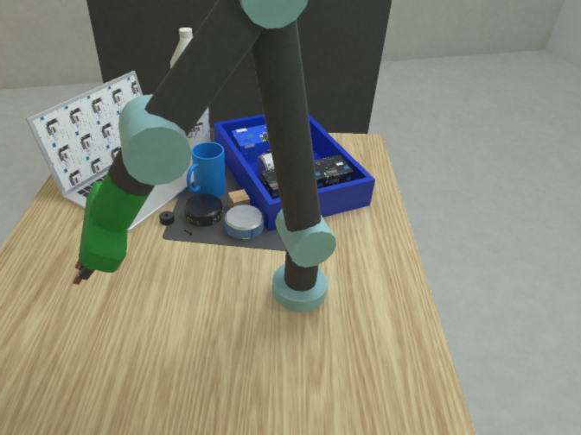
Q: Would the mug near (x=207, y=169) be more than 18 inches from the camera in this shot? Reply YES or NO.
A: YES
Q: how far away is the can near (x=244, y=222) from the gear near (x=166, y=217)
A rough figure will do.
A: 7 inches
Q: Looking at this photo, would you say the spot at (x=126, y=394) is nearer to the camera than the can near (x=244, y=222)? Reply YES or NO.
A: YES
